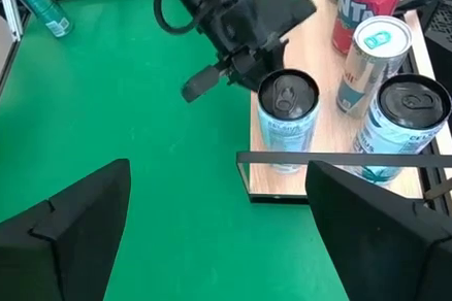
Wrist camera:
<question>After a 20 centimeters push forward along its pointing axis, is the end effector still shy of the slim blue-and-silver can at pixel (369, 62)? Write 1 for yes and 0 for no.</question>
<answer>1</answer>
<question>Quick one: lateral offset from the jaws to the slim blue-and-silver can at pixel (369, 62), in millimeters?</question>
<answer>174 millimeters to the right, more or less.</answer>
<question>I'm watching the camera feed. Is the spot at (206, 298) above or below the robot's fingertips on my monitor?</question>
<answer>The spot at (206, 298) appears below the robot's fingertips in the photo.</answer>
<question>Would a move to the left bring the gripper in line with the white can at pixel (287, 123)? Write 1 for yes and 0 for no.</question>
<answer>0</answer>
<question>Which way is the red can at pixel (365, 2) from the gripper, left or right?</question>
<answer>Right for the red can at pixel (365, 2).</answer>
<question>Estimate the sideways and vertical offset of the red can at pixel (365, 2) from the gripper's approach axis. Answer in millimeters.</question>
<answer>Go 196 millimeters to the right and 44 millimeters up.</answer>
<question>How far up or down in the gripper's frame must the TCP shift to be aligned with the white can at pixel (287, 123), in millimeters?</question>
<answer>You'd move 54 millimeters down.</answer>
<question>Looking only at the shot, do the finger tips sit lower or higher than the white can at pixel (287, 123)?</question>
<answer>The finger tips are lower in the shot.</answer>
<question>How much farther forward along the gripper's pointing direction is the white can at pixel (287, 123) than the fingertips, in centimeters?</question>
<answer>Still 17.8 centimeters.</answer>
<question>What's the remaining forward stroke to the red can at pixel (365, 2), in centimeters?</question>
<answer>I'd say 31.4 centimeters.</answer>
